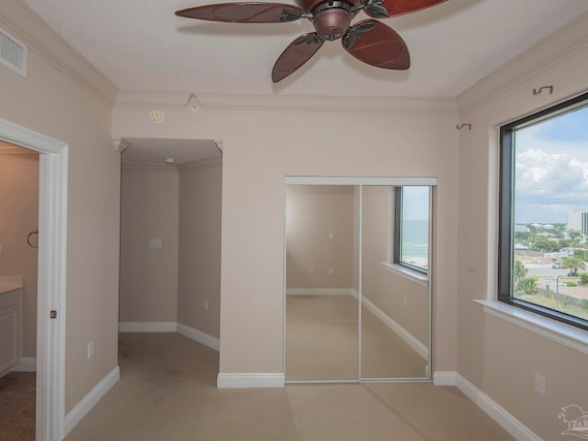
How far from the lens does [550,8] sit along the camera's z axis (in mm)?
2016

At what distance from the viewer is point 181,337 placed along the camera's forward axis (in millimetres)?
4810

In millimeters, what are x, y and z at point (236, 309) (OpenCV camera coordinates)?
(-528, 809, 3409)

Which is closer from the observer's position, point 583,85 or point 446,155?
point 583,85

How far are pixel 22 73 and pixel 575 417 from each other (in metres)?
3.70

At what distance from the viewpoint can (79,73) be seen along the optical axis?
262 centimetres

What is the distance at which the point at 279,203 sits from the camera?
3440 mm

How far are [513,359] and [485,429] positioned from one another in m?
0.55

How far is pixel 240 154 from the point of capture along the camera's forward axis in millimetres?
3408

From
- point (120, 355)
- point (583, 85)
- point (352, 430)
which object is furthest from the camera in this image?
point (120, 355)

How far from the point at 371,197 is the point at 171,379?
2539mm

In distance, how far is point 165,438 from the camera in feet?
8.39

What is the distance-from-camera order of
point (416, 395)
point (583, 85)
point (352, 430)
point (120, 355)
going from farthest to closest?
point (120, 355), point (416, 395), point (352, 430), point (583, 85)

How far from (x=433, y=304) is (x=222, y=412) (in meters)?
2.09

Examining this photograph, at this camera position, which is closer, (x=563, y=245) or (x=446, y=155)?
(x=563, y=245)

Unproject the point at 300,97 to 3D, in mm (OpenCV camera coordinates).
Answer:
(55, -1109, 3384)

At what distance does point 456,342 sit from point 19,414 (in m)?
3.68

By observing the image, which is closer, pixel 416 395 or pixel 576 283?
pixel 576 283

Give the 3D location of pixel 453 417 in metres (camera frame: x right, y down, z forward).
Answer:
(1.21, 1.51, 2.89)

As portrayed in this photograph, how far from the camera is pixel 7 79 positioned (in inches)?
77.1

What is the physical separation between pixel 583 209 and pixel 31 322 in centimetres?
464

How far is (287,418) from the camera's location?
2853 millimetres

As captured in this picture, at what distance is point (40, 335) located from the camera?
7.98 ft
